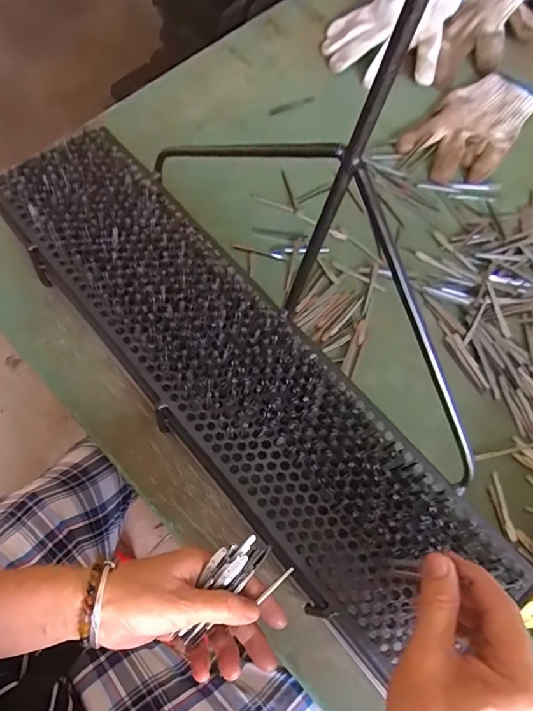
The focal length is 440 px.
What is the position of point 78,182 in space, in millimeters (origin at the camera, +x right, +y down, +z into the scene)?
(-193, -164, 459)

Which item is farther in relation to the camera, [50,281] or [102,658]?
[50,281]

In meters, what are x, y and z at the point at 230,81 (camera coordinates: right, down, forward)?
(-0.063, -0.345, 0.684)

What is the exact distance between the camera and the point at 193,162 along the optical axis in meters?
0.575

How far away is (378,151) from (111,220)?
386 mm

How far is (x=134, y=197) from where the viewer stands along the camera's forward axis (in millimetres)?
460

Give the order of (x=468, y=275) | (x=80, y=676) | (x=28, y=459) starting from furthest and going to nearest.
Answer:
(x=28, y=459), (x=468, y=275), (x=80, y=676)

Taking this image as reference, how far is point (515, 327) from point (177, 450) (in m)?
0.394

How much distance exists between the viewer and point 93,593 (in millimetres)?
231

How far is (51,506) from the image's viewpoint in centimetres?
44.5

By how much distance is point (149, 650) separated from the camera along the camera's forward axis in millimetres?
376

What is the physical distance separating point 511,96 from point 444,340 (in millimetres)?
369

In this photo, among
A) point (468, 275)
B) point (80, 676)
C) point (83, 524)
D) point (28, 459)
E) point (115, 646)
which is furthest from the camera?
point (28, 459)

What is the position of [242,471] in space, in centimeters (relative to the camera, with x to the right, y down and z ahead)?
(-2.1, 9.9, 35.2)

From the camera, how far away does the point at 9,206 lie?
0.472 m

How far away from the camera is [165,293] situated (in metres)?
0.416

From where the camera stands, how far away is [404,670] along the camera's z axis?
0.758ft

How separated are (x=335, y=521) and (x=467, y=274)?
14.14 inches

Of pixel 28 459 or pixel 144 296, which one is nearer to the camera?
pixel 144 296

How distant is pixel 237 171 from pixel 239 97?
0.418 feet

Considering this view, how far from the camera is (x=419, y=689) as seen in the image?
22.3cm

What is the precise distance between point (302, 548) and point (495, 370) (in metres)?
0.309
